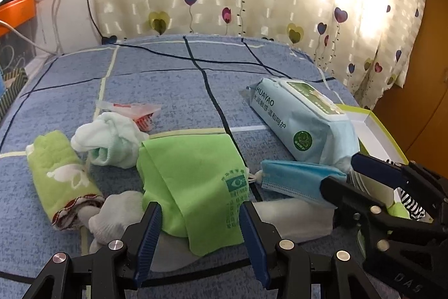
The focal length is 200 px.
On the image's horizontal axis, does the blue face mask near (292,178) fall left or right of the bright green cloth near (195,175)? Right.
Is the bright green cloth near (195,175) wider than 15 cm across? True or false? False.
